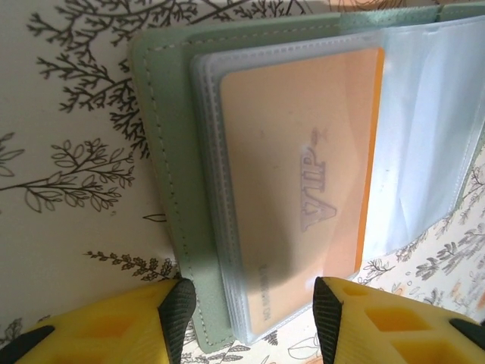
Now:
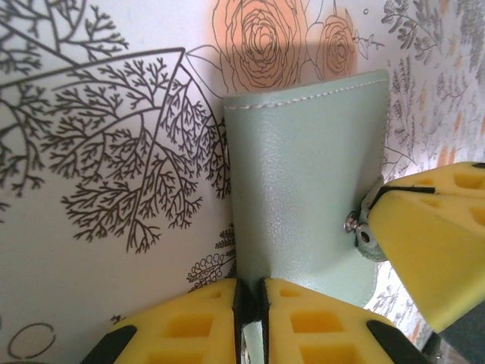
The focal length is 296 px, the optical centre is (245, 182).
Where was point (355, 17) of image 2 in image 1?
out of view
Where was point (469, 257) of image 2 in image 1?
out of view
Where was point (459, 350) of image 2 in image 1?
out of view
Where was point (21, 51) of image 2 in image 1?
[186, 2]
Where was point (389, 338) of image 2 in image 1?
on the gripper
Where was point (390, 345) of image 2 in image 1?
on the gripper
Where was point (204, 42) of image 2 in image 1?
out of view
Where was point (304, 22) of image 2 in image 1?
out of view
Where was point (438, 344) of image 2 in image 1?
out of view
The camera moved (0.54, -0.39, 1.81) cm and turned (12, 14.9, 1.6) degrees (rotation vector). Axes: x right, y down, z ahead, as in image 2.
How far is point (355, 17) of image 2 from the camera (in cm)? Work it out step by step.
Match in image 1: out of view, so can't triangulate
Depth ≈ 11.8 cm
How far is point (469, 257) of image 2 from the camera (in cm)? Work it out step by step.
Match in image 1: out of view, so can't triangulate
Depth ≈ 7.5 cm
